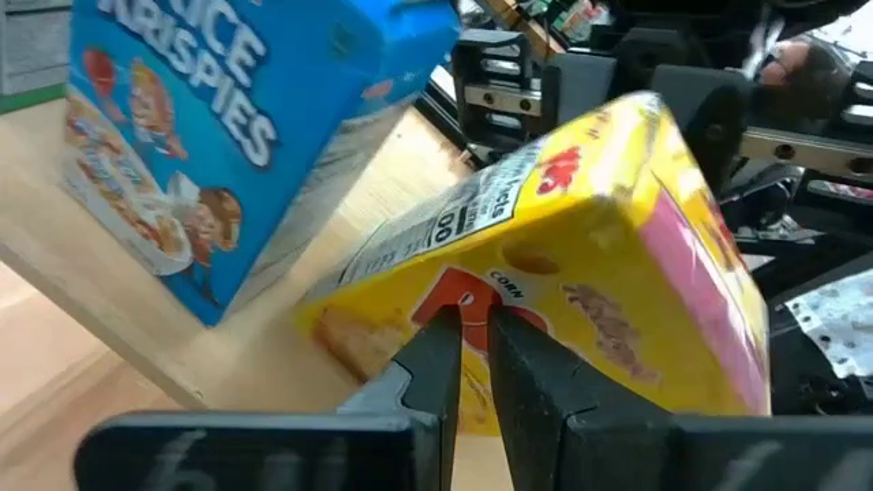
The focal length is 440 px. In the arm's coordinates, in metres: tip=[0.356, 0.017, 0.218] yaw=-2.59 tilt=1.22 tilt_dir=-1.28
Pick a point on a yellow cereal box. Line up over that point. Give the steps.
Yellow cereal box: pixel (577, 237)
Where the gripper would land: (480, 326)
Error right in the picture ≈ -0.004 m
Error up in the picture ≈ 0.000 m
Picture right, in the arm's axes = (cos(yaw), sin(yaw)) = (cos(-2.59), sin(-2.59)) = (-0.852, -0.524)
Picture up, in the arm's axes = (-sin(yaw), cos(yaw)) = (0.524, -0.852)
Move = error right × picture right + error up × picture up = -0.004 × (-0.852, -0.524) + 0.000 × (0.524, -0.852) = (0.003, 0.002) m
New position = tip + move = (0.356, 0.017) + (0.003, 0.002) = (0.359, 0.019) m
Length of the move = √(0.003² + 0.002²) = 0.004 m
Lined up to begin with (within 0.02 m)? 0.004 < 0.02, so yes
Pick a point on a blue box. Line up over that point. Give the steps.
Blue box: pixel (240, 97)
Where the gripper would land: (480, 326)
Error right in the picture ≈ -0.071 m
Error up in the picture ≈ 0.031 m
Picture right, in the arm's axes = (cos(yaw), sin(yaw)) = (cos(-2.59), sin(-2.59)) = (-0.852, -0.524)
Picture up, in the arm's axes = (-sin(yaw), cos(yaw)) = (0.524, -0.852)
Move = error right × picture right + error up × picture up = -0.071 × (-0.852, -0.524) + 0.031 × (0.524, -0.852) = (0.077, 0.011) m
New position = tip + move = (0.356, 0.017) + (0.077, 0.011) = (0.433, 0.028) m
Length of the move = √(0.077² + 0.011²) = 0.078 m
Lined up to begin with (within 0.02 m)? 0.078 ≥ 0.02, so no
